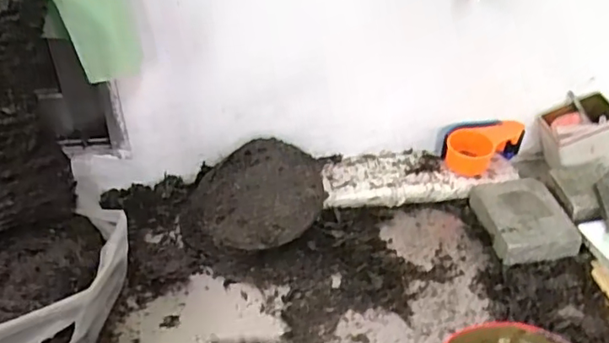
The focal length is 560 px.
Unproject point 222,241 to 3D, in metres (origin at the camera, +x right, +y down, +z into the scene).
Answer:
(-0.125, 0.106, 0.852)

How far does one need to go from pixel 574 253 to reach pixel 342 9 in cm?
57.4

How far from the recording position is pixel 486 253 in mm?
877

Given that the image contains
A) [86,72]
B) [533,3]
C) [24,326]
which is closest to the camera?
[24,326]

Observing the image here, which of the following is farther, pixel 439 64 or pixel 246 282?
pixel 439 64

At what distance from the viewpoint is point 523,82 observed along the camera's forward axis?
986 mm

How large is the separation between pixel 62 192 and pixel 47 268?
0.122 m

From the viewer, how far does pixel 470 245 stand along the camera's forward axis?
0.893 meters

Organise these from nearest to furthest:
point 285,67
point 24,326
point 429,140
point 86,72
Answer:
point 24,326, point 86,72, point 429,140, point 285,67

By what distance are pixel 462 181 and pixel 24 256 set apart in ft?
2.247

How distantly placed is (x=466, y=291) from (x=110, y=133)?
0.619m

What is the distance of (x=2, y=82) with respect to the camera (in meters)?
0.690

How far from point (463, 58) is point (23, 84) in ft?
2.282

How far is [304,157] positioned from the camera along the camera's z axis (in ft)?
3.043

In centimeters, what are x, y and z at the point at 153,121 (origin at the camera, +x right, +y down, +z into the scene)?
(-24.0, -8.0, 89.4)

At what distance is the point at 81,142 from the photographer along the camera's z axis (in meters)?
0.938

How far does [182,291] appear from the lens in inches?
32.19

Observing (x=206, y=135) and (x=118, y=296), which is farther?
(x=206, y=135)

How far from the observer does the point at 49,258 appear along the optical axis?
0.732 metres

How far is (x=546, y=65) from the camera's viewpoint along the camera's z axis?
97.0cm

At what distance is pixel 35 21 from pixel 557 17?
0.790 metres

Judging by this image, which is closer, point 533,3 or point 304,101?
point 533,3

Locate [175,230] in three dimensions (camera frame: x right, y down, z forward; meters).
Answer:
(-0.208, 0.095, 0.910)
